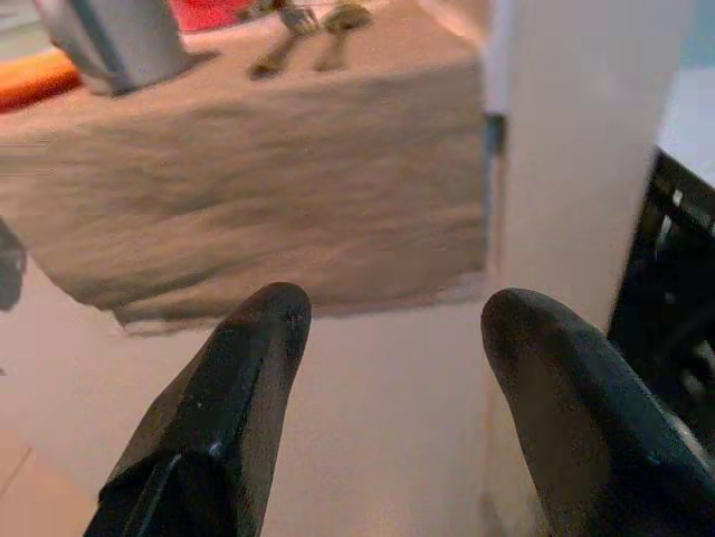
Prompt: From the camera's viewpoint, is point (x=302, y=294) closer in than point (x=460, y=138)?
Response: yes

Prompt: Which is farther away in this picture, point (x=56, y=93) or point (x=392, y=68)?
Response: point (x=56, y=93)

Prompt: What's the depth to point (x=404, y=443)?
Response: 510 mm

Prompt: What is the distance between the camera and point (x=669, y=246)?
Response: 349 mm

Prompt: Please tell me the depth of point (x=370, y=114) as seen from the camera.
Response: 258 mm

